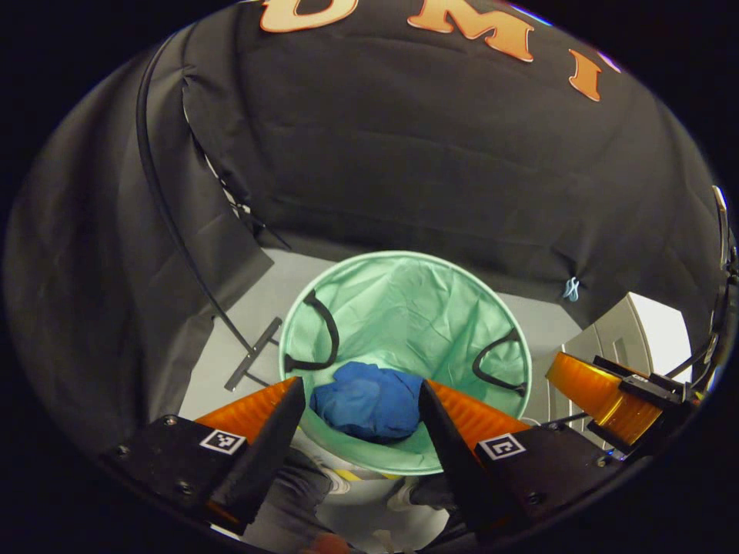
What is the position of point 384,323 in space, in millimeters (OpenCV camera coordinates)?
(32, 112, 514)

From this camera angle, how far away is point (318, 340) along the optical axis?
14.33 inches

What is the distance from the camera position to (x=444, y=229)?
823 millimetres

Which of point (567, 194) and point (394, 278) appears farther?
point (567, 194)

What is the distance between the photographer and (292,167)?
68.0 cm

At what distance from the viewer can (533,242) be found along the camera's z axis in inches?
31.03

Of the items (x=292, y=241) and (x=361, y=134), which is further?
(x=292, y=241)

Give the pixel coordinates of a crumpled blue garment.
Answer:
(369, 402)

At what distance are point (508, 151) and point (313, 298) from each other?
0.670 m

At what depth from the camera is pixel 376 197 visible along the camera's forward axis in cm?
75.2

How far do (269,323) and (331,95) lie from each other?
81.3cm

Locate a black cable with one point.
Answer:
[169,223]

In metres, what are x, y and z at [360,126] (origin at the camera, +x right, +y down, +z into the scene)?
(-0.024, -0.467, 0.556)

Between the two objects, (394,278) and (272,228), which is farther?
(272,228)

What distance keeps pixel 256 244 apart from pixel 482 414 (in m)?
0.935

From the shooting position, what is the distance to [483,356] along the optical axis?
0.348 meters

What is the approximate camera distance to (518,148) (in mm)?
509

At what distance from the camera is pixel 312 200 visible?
31.01 inches

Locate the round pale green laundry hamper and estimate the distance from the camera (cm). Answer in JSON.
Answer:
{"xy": [408, 308], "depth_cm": 48.7}

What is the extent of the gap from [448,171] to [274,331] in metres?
0.789
